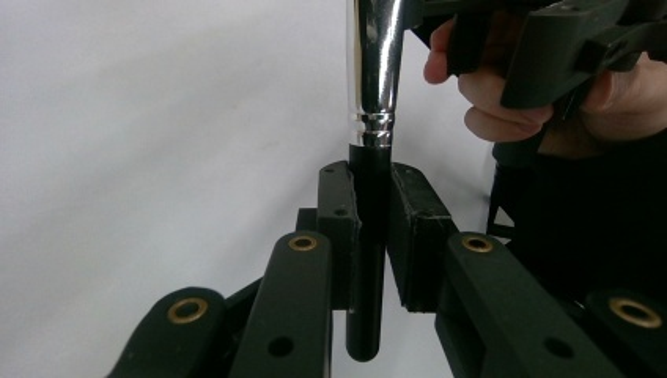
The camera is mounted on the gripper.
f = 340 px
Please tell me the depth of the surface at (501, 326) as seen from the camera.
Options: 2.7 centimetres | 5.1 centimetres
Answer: 5.1 centimetres
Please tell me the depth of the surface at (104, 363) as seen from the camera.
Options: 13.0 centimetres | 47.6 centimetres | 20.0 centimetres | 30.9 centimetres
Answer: 13.0 centimetres
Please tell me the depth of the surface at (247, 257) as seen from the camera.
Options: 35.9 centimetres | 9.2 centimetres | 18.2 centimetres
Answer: 18.2 centimetres
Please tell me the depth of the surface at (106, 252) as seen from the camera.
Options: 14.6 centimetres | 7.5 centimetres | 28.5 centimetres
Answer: 14.6 centimetres
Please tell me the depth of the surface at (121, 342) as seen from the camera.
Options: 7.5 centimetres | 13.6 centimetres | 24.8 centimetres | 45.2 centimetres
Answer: 13.6 centimetres
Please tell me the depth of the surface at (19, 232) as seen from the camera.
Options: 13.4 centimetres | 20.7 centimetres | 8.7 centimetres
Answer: 13.4 centimetres
